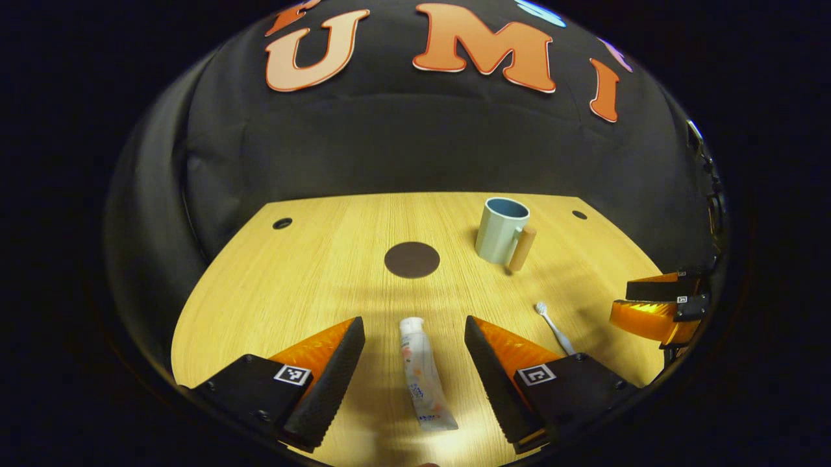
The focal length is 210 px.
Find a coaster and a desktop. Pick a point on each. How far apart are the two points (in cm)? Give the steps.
Coaster: at (411, 259), depth ~ 32.7 cm
Desktop: at (311, 286), depth ~ 28.0 cm
Difference in the image plane ~ 15.7 cm
Depth difference = 32.7 - 28.0 = 4.7 cm
Total distance = sqrt(difference in the image plane**2 + depth difference**2) = sqrt(15.7**2 + 4.7**2) = 16.4 cm
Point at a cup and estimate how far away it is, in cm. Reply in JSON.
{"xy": [502, 229], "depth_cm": 27.1}
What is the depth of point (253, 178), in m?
0.495
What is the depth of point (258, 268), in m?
0.308
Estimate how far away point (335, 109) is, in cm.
39.1
